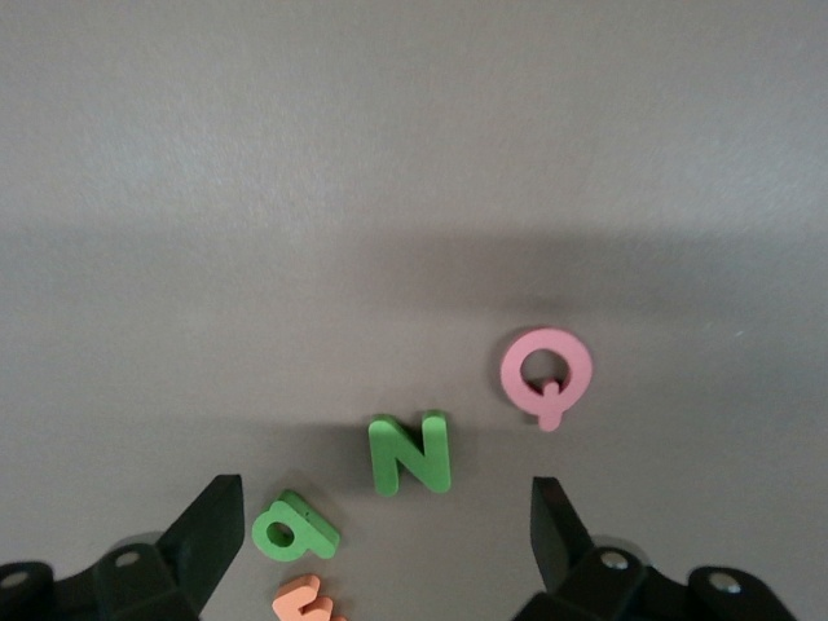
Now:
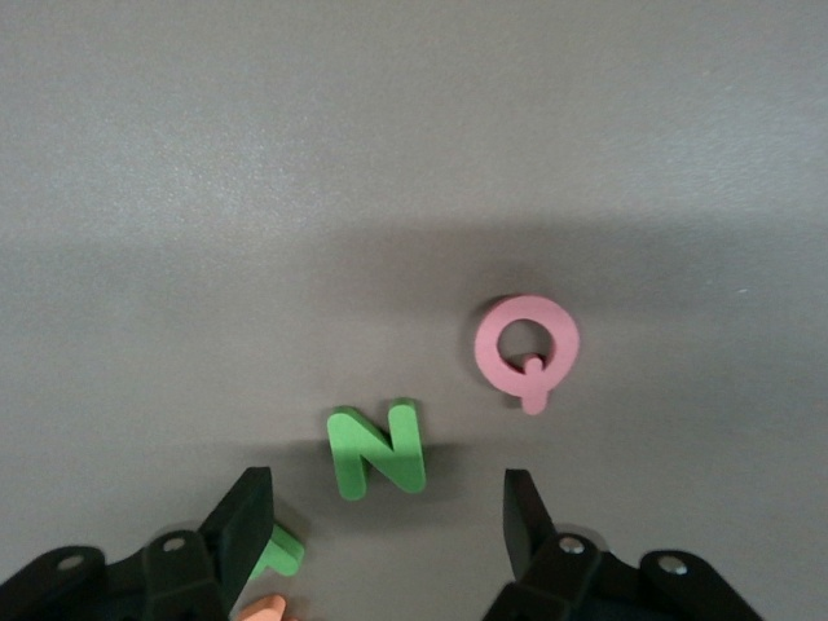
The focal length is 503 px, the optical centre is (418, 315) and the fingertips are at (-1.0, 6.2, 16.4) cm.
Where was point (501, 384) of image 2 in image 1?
[522, 404]
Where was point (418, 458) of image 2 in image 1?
[446, 462]
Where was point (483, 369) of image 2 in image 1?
[507, 390]
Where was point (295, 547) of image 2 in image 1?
[332, 533]
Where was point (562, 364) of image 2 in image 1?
[576, 389]
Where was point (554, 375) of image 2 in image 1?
[569, 398]
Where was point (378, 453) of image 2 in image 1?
[411, 457]
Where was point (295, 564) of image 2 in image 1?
[332, 548]
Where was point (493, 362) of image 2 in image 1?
[516, 385]
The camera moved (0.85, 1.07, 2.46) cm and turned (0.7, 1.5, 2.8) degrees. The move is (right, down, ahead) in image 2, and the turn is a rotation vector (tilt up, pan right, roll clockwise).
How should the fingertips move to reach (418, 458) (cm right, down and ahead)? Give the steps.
Same point in image 1: (446, 462)
Lens distortion: small
With the camera's turn undone = (446, 462) rotated by (-0.7, -1.5, -2.8) degrees = (440, 467)
Shift in x = 440 − 418 = 22 px
Pixels from centre = 440 − 418 = 22 px
Depth = (focal length × move right − pixels from centre × move ahead) ÷ shift = (503 × 0.85 − 22 × 2.46) ÷ 22 = (427.55 − 54.12) ÷ 22 = 373.43 ÷ 22 = 17.0 cm
Right of the camera = (x − centre x) × depth ÷ focal length = (418 − 418) × 17.0 ÷ 503 = 0.0 cm
Down from the camera = (y − centre y) × depth ÷ focal length = (458 − 315) × 17.0 ÷ 503 = 4.8 cm
From the fingertips = (right, down, depth) − fingertips = (0.0, 4.8, 17.0) − (-1.0, 6.2, 16.4) = (1.0, -1.4, 0.6) cm
Is that point where the fingertips would close? maybe
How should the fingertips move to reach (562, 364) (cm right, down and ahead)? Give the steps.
Same point in image 1: (576, 389)
Lens distortion: small
With the camera's turn undone = (576, 389) rotated by (-0.7, -1.5, -2.8) degrees = (565, 387)
Shift in y = 387 − 364 = 23 px
Pixels from centre = 387 − 315 = 72 px
Depth = (focal length × move down − pixels from centre × move ahead) ÷ shift = (503 × 1.07 − 72 × 2.46) ÷ 23 = (538.21 − 177.12) ÷ 23 = 361.09 ÷ 23 = 15.7 cm
Right of the camera = (x − centre x) × depth ÷ focal length = (562 − 418) × 15.7 ÷ 503 = 4.5 cm
Down from the camera = (y − centre y) × depth ÷ focal length = (364 − 315) × 15.7 ÷ 503 = 1.5 cm
From the fingertips = (right, down, depth) − fingertips = (4.5, 1.5, 15.7) − (-1.0, 6.2, 16.4) = (5.5, -4.7, -0.7) cm
Is that point where the fingertips would close? no
